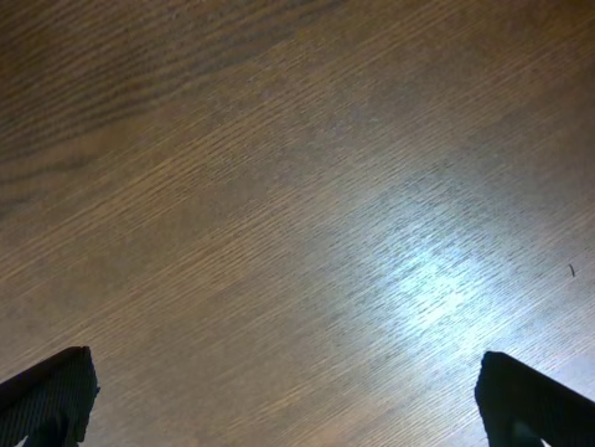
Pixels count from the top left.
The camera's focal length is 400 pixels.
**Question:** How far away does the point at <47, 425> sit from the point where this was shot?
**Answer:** 7.7 centimeters.

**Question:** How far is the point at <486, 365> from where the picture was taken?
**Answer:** 9.4 centimeters.

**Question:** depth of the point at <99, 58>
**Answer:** 19.1 centimeters.

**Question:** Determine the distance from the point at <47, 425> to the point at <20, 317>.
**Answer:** 17.5 centimeters.

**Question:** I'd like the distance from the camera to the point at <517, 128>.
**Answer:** 24.0 centimeters.

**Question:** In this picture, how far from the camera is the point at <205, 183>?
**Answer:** 21.6 centimeters.

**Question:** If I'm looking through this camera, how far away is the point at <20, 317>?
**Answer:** 21.7 centimeters.

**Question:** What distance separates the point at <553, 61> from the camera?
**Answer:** 23.3 centimeters.

